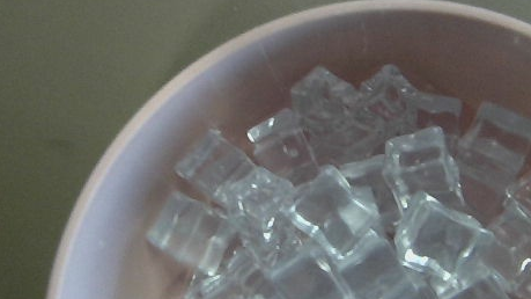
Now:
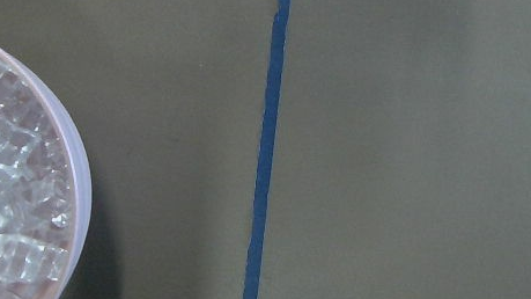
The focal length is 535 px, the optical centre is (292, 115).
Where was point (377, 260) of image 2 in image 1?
out of view
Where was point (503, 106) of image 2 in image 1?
out of view
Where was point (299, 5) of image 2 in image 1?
out of view
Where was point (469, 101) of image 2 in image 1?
out of view
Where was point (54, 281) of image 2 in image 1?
out of view
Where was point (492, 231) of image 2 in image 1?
out of view
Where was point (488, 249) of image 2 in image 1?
out of view
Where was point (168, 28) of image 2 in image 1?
out of view
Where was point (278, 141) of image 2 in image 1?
out of view
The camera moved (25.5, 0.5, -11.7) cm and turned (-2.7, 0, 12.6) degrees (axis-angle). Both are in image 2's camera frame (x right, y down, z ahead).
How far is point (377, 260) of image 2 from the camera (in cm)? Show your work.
Same point in image 1: out of view, so can't triangulate
Depth by eye ≈ 36.9 cm
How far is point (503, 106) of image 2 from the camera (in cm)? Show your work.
Same point in image 1: out of view, so can't triangulate
Depth by eye ≈ 36.8 cm
